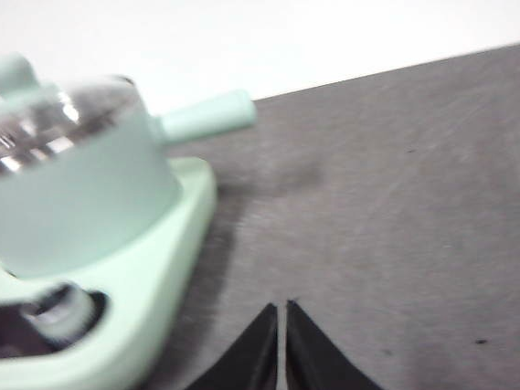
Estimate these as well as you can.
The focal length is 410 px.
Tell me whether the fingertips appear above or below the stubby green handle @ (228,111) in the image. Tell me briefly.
In the image, the fingertips are below the stubby green handle @ (228,111).
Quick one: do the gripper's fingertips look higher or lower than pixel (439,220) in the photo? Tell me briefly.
The gripper's fingertips are lower in the photo.
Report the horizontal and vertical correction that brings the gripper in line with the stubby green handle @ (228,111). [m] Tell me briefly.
Just 0.041 meters left and 0.032 meters up.
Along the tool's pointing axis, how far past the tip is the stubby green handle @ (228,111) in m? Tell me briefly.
Something like 0.231 meters.
